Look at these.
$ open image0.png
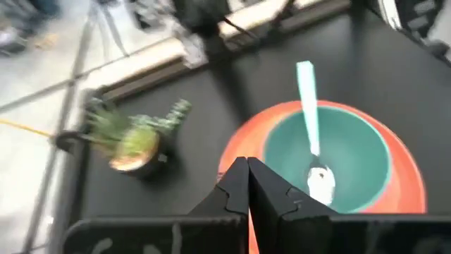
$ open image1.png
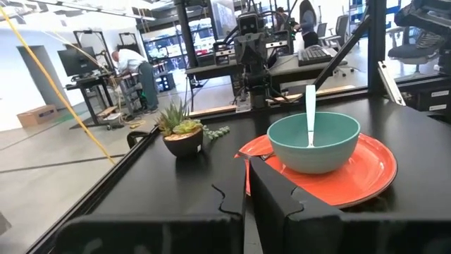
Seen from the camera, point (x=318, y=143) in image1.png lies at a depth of 440 mm.
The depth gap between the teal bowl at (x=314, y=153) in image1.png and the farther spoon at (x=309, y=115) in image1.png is 116 mm.
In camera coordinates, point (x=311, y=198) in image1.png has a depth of 66 mm.
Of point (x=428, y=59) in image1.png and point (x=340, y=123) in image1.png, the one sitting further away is point (x=428, y=59) in image1.png.
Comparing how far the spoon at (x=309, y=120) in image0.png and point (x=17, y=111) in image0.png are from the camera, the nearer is the spoon at (x=309, y=120) in image0.png.
